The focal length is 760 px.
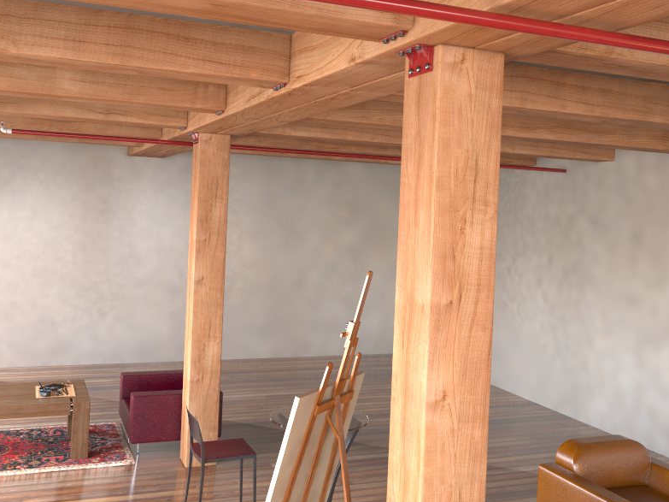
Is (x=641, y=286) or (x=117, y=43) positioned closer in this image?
(x=117, y=43)

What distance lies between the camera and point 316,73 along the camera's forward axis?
3.74 m

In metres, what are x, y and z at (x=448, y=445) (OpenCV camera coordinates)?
(0.44, 0.74, 2.95)

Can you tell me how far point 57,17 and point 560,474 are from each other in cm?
455

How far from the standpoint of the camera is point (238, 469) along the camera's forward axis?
7.11 m

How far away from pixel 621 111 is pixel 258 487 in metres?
4.27

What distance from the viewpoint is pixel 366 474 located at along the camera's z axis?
711 cm

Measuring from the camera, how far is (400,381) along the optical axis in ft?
10.1

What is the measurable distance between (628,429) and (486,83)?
22.1ft

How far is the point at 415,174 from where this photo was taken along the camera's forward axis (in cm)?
299

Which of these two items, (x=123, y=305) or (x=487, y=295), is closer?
(x=487, y=295)

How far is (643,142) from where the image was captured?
6.97m

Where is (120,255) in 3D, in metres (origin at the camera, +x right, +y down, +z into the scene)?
(-3.18, 0.06, 11.25)

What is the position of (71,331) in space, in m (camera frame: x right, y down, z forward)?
(-3.82, 1.16, 11.08)

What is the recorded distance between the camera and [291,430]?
11.7ft

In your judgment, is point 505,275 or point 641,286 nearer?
point 641,286

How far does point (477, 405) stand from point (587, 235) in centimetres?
668

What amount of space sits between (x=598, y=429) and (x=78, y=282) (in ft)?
24.0

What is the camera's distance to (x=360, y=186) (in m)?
12.6

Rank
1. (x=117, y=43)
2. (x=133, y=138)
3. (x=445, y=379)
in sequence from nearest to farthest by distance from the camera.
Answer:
(x=445, y=379) < (x=117, y=43) < (x=133, y=138)

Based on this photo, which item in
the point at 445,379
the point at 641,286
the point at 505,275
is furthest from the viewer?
the point at 505,275

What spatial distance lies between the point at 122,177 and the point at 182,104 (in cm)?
617

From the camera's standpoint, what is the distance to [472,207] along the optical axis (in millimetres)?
2923
